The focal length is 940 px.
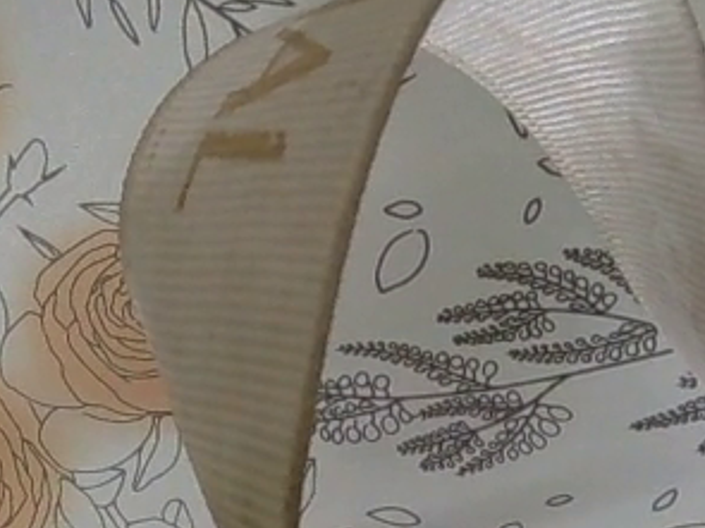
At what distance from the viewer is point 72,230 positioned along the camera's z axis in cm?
11.1

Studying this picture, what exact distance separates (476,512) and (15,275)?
66mm

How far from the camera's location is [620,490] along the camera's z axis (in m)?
0.116

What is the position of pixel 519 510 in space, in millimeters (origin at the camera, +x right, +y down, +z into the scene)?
(21, 31, 119)

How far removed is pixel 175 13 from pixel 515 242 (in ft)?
0.146

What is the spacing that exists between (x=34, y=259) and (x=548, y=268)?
6.2 cm

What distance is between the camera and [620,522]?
118mm

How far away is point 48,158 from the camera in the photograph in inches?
4.24

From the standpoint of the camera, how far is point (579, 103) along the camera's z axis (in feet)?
0.314

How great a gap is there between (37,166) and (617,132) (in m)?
0.065

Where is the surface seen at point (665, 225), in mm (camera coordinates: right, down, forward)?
(33, -4, 100)

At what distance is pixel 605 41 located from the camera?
0.092 metres

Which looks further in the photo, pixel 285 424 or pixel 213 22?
pixel 213 22

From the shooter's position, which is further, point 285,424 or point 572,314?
point 572,314

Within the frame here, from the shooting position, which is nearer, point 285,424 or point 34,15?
point 285,424

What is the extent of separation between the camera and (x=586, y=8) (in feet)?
0.295

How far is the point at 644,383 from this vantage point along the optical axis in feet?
0.360

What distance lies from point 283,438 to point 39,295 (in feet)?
0.219

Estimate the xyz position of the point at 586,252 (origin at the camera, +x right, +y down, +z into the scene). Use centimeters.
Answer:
(2.6, -0.1, 10.4)

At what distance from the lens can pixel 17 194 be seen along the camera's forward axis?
0.361ft
